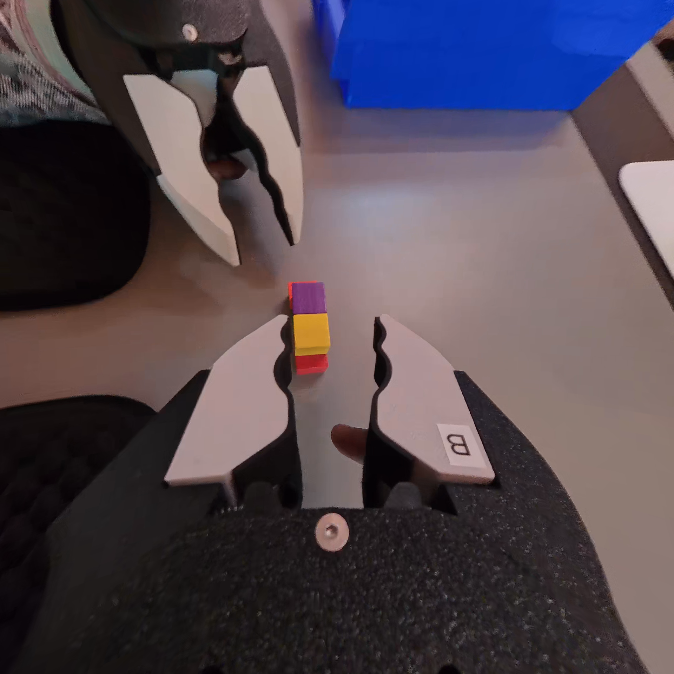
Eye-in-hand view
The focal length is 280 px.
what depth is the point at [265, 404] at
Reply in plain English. The depth is 80 mm.
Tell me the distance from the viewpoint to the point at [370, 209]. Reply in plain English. About 245 mm.
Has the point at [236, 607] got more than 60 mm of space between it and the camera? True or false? False
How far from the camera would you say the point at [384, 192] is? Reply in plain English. Looks like 252 mm.
